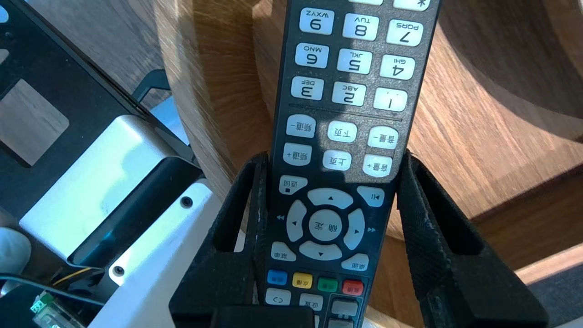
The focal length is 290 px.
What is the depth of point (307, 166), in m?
0.10
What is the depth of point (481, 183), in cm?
23.1
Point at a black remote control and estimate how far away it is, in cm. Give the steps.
Position in the image: (357, 41)
Endpoints: (271, 151), (399, 166)
Span in the image = √((399 − 271)² + (166 − 151)²) = 129 px
Real span ≈ 4.5 cm
Distance = focal length × real span ÷ span in the image = 290 × 4.5 ÷ 129 = 10.1 cm
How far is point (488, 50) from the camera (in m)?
0.20
